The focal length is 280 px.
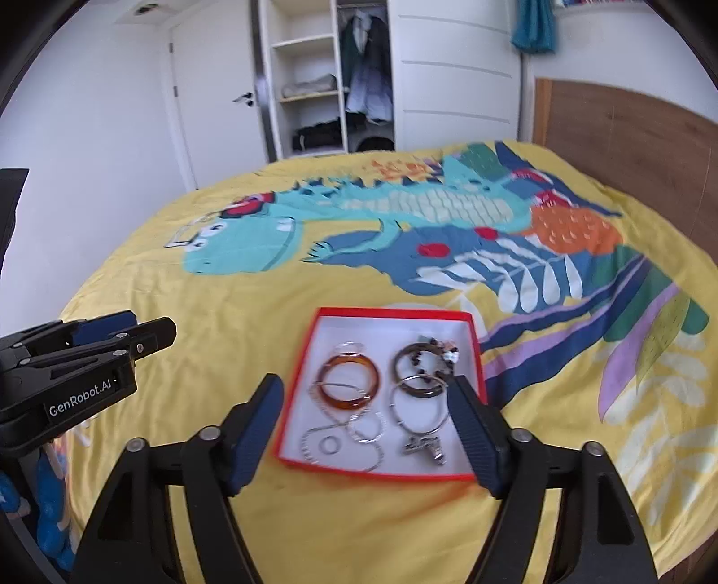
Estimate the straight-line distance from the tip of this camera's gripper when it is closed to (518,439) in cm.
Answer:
7.5

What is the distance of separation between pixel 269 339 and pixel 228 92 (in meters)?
2.071

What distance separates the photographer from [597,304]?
34.2 centimetres

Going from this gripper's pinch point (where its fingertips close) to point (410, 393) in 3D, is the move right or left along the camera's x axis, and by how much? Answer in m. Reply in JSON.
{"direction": "right", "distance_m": 0.050}

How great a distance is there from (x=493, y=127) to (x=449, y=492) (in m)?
1.701

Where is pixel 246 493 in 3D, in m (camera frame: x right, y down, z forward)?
(-0.125, 0.196, 0.222)

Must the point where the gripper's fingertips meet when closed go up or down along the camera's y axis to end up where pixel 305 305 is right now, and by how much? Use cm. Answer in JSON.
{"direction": "up", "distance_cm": 3.9}

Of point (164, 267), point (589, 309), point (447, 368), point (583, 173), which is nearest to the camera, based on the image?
point (447, 368)

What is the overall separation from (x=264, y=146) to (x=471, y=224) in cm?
178.6

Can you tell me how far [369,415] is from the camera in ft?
0.951

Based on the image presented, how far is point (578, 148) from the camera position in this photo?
2.459 ft

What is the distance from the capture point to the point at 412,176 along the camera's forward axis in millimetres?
829

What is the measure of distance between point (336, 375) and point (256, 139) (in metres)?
1.982

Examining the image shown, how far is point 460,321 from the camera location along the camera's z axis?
349mm

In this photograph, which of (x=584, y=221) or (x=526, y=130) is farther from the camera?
(x=526, y=130)

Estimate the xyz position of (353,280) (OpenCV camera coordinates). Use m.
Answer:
(-0.020, -0.043, 0.453)

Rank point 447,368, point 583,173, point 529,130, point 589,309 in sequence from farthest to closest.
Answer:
1. point 529,130
2. point 583,173
3. point 589,309
4. point 447,368

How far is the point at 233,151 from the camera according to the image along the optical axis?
1721 millimetres

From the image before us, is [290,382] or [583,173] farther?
[583,173]

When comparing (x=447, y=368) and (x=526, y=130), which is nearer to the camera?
(x=447, y=368)

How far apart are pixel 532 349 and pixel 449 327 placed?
0.386ft

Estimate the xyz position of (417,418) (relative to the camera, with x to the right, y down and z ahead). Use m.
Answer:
(0.056, 0.123, 0.282)

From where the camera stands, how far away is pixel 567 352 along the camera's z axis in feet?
0.971

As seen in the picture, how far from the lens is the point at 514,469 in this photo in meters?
0.062

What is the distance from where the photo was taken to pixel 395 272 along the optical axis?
45.9 centimetres

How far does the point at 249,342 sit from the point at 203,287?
201mm

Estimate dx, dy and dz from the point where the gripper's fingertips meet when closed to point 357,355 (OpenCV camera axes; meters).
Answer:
(-0.011, 0.024, 0.210)
